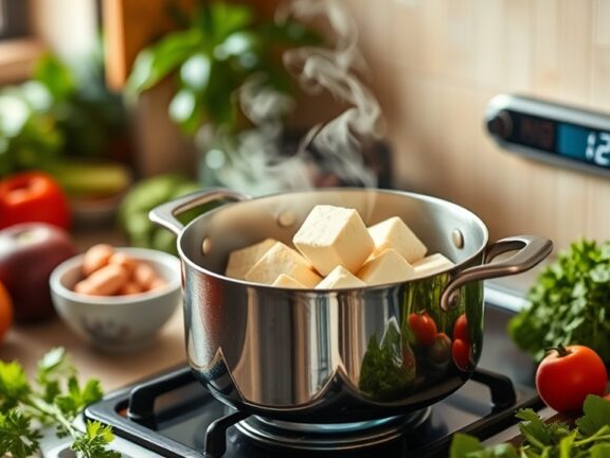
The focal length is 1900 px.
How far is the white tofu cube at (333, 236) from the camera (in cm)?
133.1
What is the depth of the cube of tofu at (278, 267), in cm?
135.2
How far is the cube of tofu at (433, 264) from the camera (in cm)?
135.2
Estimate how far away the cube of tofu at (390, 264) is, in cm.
131.7
